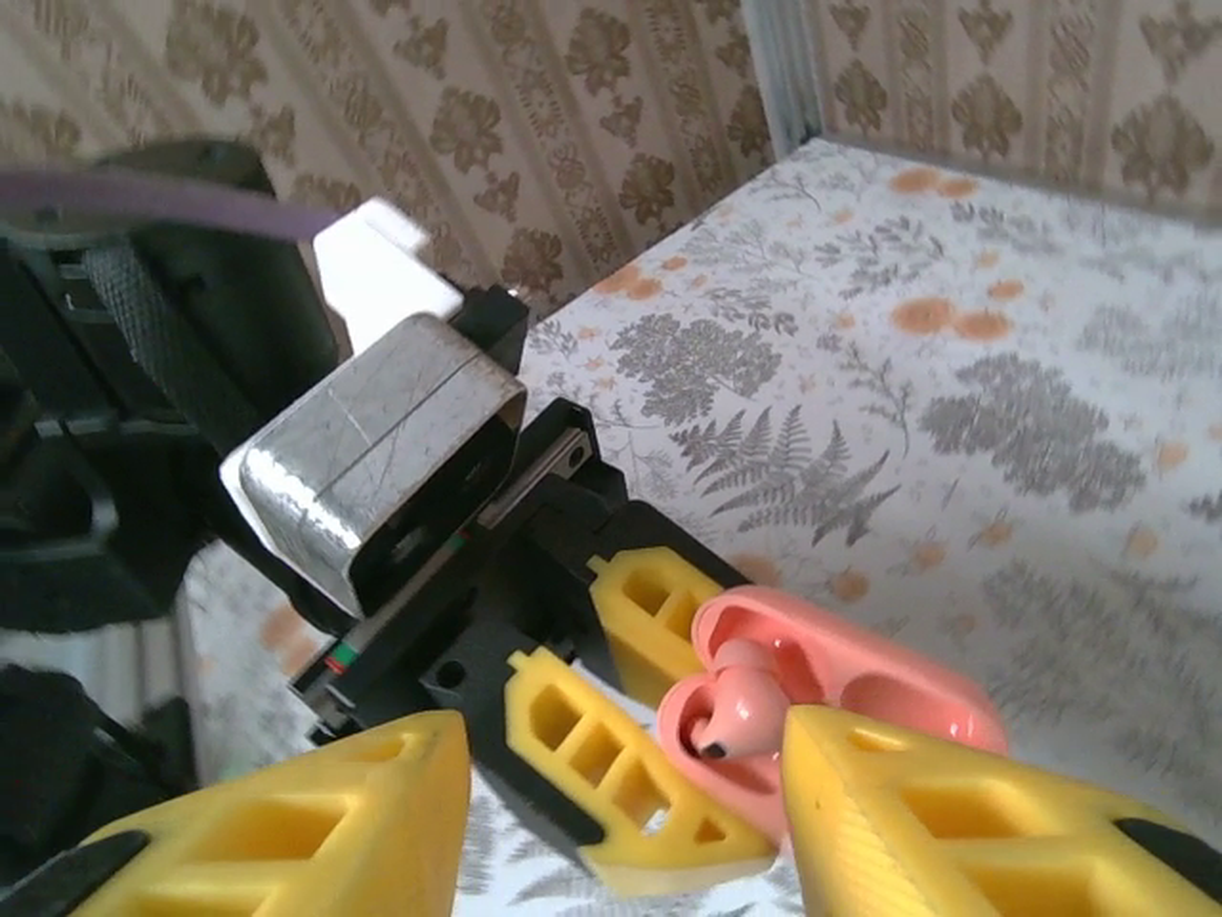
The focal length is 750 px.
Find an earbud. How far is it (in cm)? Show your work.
Position in the image: (745, 726)
Endpoints: (730, 757), (764, 648)
Size in the image = √((764 - 730)² + (757 - 648)²) = 114 px
Physical size ≈ 2.1 cm
Depth = focal length × physical size / size in the image = 750 × 2.1 / 114 = 13.8 cm
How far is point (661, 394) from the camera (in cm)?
55.3
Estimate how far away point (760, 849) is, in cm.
14.1
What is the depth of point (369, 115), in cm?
60.1
